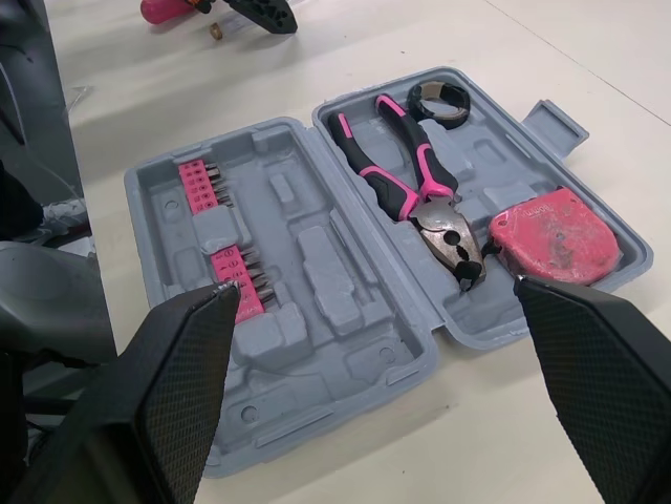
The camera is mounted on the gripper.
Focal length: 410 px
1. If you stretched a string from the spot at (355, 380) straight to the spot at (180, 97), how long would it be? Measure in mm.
283 mm
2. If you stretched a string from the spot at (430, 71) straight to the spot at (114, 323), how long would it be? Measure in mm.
271 mm
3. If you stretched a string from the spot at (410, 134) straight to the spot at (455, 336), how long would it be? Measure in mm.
139 mm
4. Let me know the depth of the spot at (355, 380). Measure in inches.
7.6 in
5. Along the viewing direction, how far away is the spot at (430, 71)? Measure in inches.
12.1 in
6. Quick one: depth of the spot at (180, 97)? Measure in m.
0.348 m
